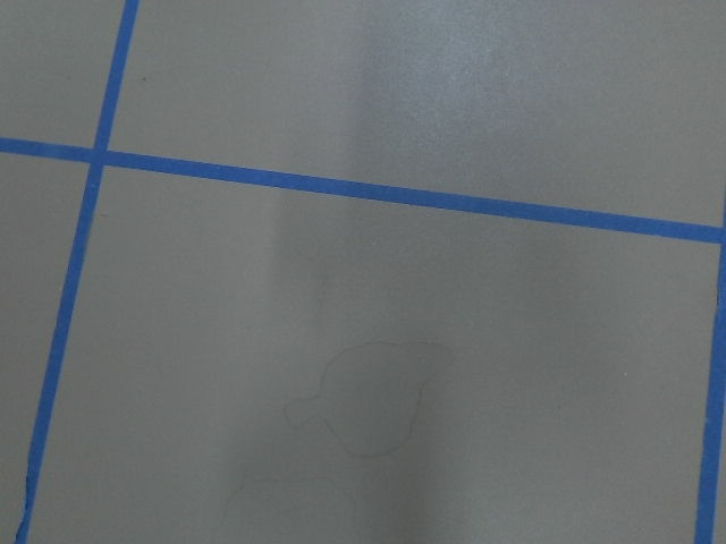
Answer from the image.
<question>Checking: how far is the spot at pixel [277, 236] from my camera right now?
(1) 33.8 cm (2) 63.0 cm</question>
<answer>1</answer>
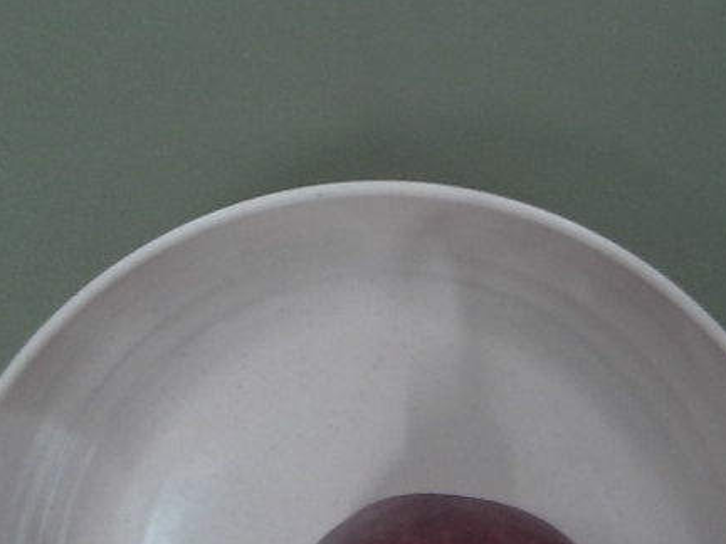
<question>Checking: how far is the spot at pixel [136, 158] from my camera right now?
(1) 19.8 cm (2) 12.8 cm (3) 47.1 cm (4) 30.5 cm</question>
<answer>1</answer>
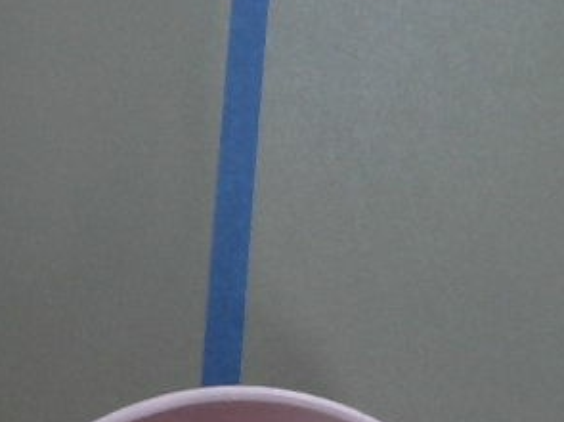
<question>Checking: how far is the spot at pixel [429, 144] from my camera right now?
(1) 50.3 cm (2) 6.0 cm (3) 12.2 cm (4) 24.8 cm</question>
<answer>4</answer>
